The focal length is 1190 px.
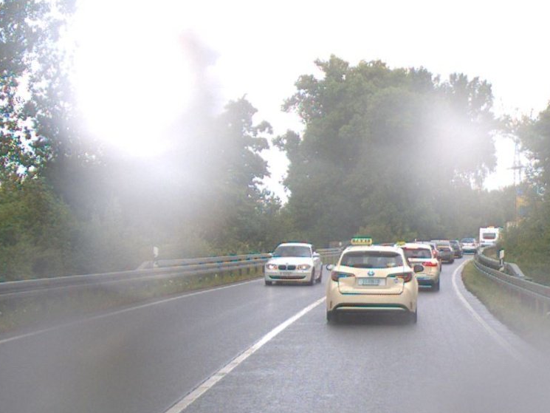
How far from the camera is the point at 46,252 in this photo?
1251 inches

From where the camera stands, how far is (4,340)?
731 inches

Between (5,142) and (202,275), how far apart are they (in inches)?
371

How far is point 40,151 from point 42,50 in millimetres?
9719

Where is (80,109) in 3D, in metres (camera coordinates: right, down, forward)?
(-7.70, -3.66, 48.63)

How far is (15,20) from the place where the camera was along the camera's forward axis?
4417 cm

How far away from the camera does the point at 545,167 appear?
54.2 metres

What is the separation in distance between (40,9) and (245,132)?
15.4 metres

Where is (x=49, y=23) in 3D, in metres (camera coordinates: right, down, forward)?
(-8.75, -6.83, 48.15)

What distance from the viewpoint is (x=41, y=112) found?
4757 centimetres

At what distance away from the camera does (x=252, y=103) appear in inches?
2435

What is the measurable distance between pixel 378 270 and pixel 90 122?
92.8 ft

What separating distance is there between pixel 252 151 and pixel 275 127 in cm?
175

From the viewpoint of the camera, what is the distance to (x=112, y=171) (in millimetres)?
48500

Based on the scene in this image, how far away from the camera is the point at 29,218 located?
103 ft

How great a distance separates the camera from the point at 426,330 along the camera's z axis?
2083cm

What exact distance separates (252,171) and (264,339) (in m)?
42.6

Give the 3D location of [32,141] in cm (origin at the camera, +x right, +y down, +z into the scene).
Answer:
(-1003, -256, 5118)

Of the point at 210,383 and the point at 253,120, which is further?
the point at 253,120
